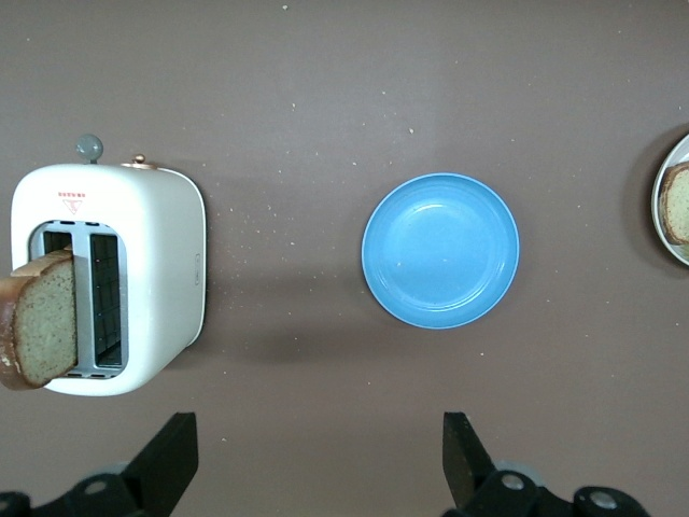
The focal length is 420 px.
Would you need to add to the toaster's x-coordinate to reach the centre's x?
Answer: Yes
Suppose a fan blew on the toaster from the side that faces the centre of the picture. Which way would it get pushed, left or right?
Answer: Left
